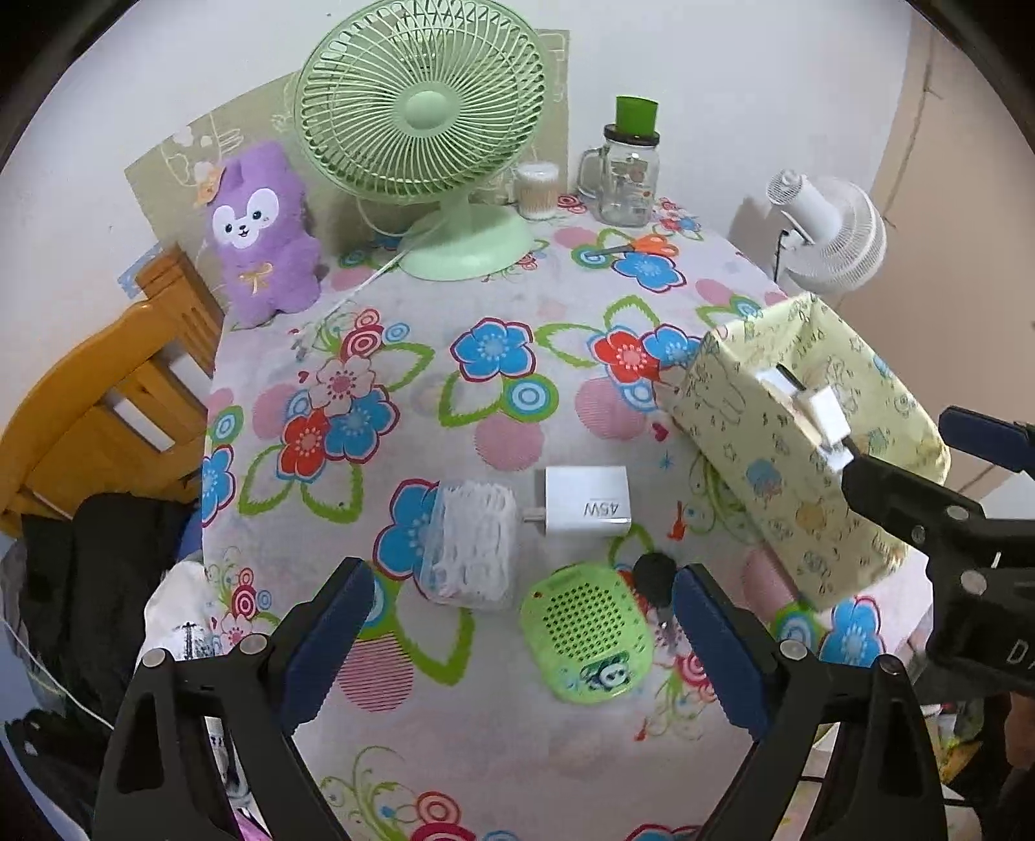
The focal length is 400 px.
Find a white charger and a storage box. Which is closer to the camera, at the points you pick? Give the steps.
White charger: pixel (587, 501), depth ~ 25.5 cm
Storage box: pixel (835, 553), depth ~ 18.4 cm
Comparison: 18.4 < 25.5
Closer to the camera: storage box
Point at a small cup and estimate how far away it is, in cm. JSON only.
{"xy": [537, 182], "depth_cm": 43.6}
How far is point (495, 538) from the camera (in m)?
0.250
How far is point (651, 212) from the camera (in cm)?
45.0
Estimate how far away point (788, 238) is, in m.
0.578
